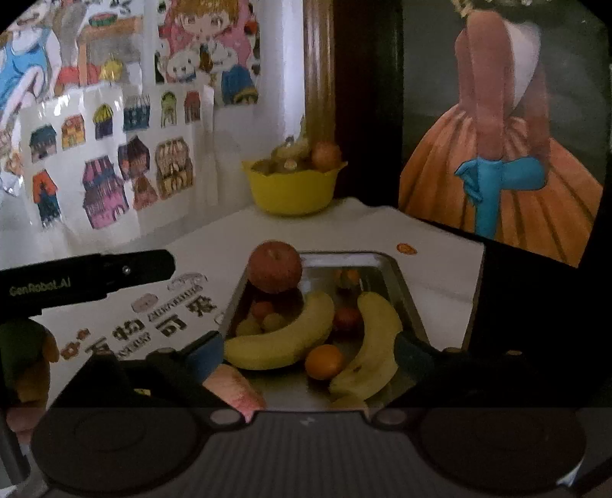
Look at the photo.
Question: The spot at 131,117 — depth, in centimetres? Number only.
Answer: 34.9

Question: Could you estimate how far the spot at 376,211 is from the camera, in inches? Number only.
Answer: 23.3

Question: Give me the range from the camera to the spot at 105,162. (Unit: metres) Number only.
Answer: 0.342

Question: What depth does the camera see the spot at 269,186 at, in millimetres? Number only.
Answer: 511

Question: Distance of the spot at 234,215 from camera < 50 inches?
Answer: yes

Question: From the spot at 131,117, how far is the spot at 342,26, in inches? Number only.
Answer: 20.1

